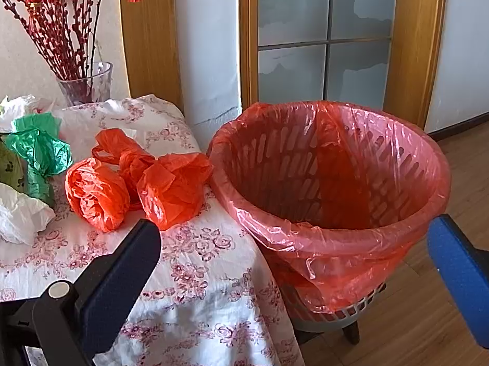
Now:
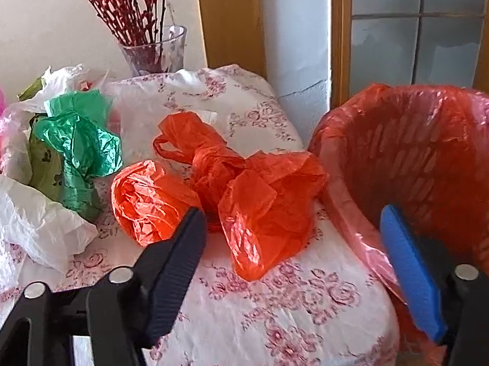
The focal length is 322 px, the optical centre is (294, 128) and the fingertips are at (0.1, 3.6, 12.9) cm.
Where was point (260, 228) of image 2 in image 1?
[165, 198]
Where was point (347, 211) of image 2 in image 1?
[225, 188]
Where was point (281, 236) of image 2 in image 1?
[179, 204]
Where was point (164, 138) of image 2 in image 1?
[99, 147]
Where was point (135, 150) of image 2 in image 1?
[79, 157]
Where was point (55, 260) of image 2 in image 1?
[25, 236]
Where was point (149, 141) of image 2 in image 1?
[88, 151]
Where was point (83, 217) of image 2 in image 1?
[44, 202]
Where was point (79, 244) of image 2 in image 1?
[42, 223]
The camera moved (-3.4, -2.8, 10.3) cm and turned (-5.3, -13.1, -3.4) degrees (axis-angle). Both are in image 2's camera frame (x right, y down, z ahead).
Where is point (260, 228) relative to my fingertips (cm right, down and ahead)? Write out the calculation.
Same point in image 1: (165, 198)
Lens distortion: large, but it has little effect on this depth
With the camera's turn undone = (165, 198) rotated by (5.3, 13.1, 3.4) degrees = (243, 159)
Shift in y = 159 - 228 = -69 px
Pixels from centre = 159 - 128 = 31 px
Depth = (focal length * move down - pixels from centre * move ahead) / shift = (322 * (-2.8) - 31 * 10.3) / (-69) = (-901.6 - 319.3) / (-69) = -1220.9 / (-69) = 17.7 cm
Right of the camera: about -1.9 cm
Down from the camera: about 5.8 cm
From the fingertips = (right, down, depth) - fingertips = (-1.9, 5.8, 17.7) - (0.1, 3.6, 12.9) = (-2.0, 2.2, 4.8) cm
Would closing now pinch that exact spot? no
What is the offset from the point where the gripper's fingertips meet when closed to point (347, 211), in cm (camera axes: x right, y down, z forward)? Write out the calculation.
Same point in image 1: (225, 188)
Lens distortion: small
With the camera's turn undone = (225, 188) rotated by (5.3, 13.1, 3.4) degrees = (298, 155)
Shift in y = 155 - 211 = -56 px
Pixels from centre = 155 - 128 = 27 px
Depth = (focal length * move down - pixels from centre * move ahead) / shift = (322 * (-2.8) - 27 * 10.3) / (-56) = (-901.6 - 278.1) / (-56) = -1179.7 / (-56) = 21.1 cm
Right of the camera: about 3.6 cm
Down from the camera: about 5.6 cm
From the fingertips = (right, down, depth) - fingertips = (3.6, 5.6, 21.1) - (0.1, 3.6, 12.9) = (3.5, 2.0, 8.2) cm
Would closing now pinch that exact spot? no
